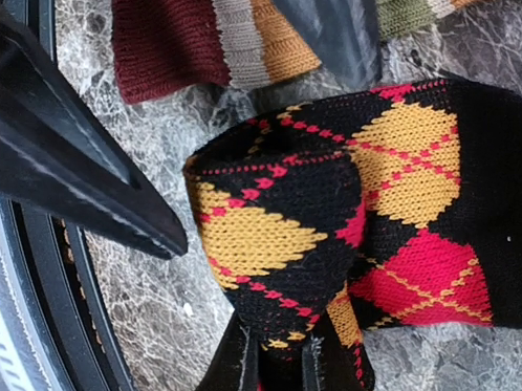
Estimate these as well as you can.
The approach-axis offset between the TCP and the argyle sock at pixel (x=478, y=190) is 1.6 centimetres.
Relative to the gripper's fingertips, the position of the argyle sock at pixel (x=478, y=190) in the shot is higher.
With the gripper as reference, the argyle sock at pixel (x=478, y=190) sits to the right.
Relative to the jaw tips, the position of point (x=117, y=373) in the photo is lower.
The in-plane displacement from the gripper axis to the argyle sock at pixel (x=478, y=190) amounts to 5.8 centimetres to the right and 3.7 centimetres up.
